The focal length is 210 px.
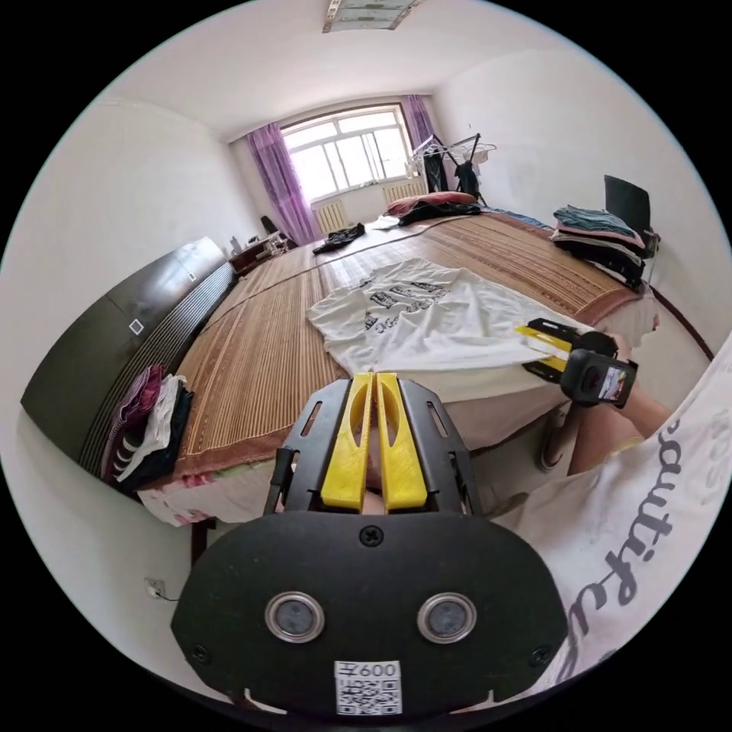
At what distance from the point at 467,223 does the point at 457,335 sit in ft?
5.246

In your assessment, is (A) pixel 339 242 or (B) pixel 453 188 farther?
(B) pixel 453 188

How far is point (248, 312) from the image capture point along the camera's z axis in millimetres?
1577

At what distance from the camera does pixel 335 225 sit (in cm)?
611.2

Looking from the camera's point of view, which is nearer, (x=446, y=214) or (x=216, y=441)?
(x=216, y=441)

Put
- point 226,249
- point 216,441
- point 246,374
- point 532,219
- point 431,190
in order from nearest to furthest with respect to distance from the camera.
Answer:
point 216,441, point 246,374, point 532,219, point 226,249, point 431,190

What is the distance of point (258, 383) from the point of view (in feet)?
2.997

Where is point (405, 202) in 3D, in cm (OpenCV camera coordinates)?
(45.7, -220.1, 226.0)

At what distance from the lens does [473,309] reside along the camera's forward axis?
2.762 feet

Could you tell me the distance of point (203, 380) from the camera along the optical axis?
3.601ft

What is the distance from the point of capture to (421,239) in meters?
1.643

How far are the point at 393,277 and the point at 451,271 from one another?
0.349 meters

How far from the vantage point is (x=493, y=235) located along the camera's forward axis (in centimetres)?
132.4

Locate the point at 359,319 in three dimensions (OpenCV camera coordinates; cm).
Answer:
(-5.1, -25.9, 102.6)

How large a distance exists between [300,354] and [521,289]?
1.115m

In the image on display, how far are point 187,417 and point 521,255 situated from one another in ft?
7.099

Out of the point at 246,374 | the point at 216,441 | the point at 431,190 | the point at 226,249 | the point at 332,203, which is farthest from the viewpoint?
the point at 332,203

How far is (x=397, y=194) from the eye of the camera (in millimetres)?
5698

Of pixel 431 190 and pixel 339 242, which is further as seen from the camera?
pixel 431 190

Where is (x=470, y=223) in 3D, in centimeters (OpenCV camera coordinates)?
(92.3, -135.9, 156.7)

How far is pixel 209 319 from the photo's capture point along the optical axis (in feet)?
7.251

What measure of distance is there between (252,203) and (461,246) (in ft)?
23.199

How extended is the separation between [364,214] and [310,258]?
5.594 metres
